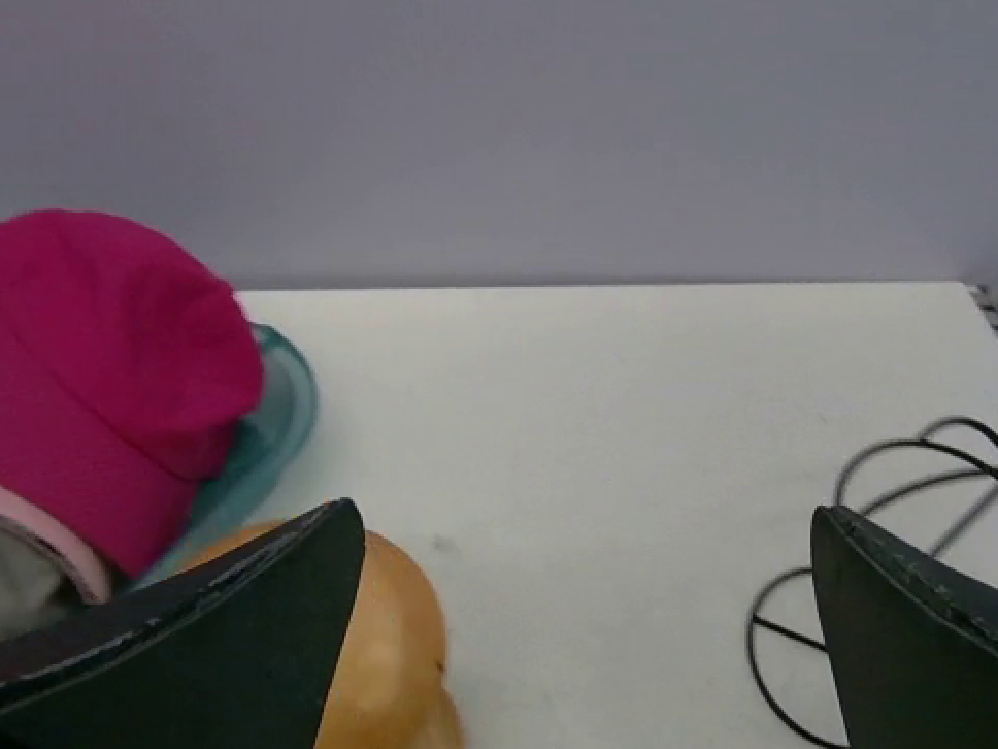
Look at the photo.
If you covered the left half of this photo with your hand, would most of the brim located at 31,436 still be visible?
[a] no [b] yes
[a]

Would it be wrong to say the brim is in the right half of the picture?
[a] no [b] yes
[b]

In the camera view, is neither 'the gripper is right of the pink cap located at 110,357' nor 'the pink cap located at 110,357 is left of the gripper' false?
[a] yes [b] no
[a]

